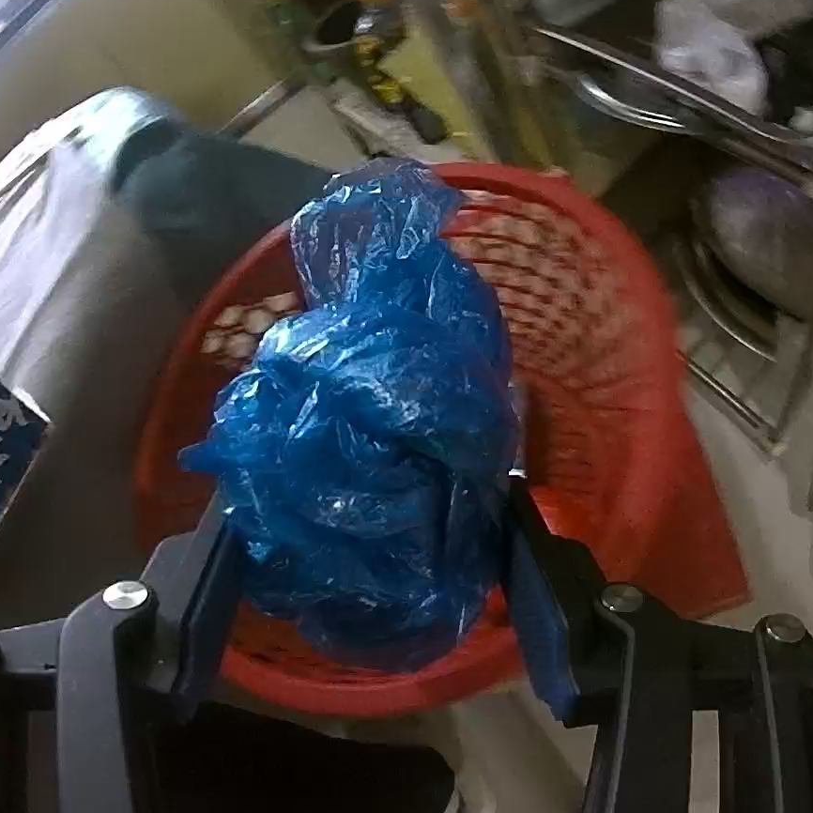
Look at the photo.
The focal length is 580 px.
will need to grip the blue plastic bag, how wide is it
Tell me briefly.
The blue plastic bag measures 5.1 cm across.
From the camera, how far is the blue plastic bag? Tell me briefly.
In camera coordinates, the blue plastic bag has a depth of 9.5 cm.
